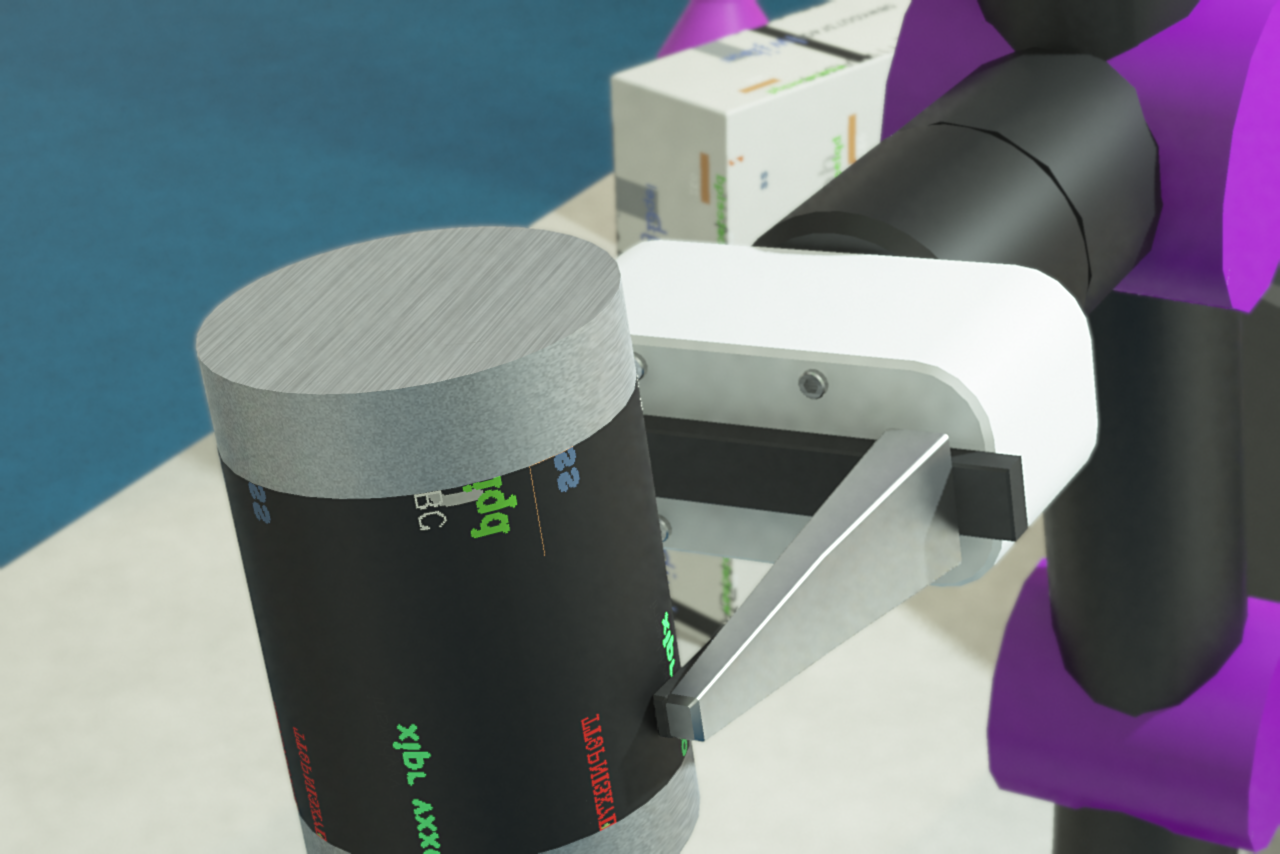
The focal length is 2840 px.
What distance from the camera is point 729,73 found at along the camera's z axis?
3.259 feet

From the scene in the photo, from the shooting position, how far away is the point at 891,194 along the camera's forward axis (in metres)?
0.504

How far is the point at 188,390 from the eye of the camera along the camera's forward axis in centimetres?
291.5

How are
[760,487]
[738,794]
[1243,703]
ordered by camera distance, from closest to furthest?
[760,487] < [1243,703] < [738,794]

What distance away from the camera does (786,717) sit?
3.330 ft

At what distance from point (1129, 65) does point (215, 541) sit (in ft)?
2.131

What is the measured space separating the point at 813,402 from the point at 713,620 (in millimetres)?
596

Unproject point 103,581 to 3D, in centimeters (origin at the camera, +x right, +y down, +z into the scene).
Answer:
(-21.1, 6.1, 111.7)

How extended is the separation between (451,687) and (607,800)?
0.030 meters

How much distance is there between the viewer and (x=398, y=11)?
13.194 feet

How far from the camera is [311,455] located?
370 mm

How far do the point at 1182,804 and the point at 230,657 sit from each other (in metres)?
0.427

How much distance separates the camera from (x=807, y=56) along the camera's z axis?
1.007 metres

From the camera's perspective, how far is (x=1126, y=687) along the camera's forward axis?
74.7 cm

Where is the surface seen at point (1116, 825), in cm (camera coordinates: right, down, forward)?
(13.0, 10.9, 77.7)

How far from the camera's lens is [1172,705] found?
750 mm

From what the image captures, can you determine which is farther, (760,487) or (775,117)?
(775,117)

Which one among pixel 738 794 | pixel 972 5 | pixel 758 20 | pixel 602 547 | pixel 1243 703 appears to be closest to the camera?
pixel 602 547

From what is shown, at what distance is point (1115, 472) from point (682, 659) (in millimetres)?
377

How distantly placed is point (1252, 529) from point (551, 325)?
2.018ft

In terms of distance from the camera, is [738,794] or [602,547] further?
[738,794]

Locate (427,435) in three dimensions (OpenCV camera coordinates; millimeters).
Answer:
(-27, 1, 366)

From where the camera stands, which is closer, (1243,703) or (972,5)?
(972,5)
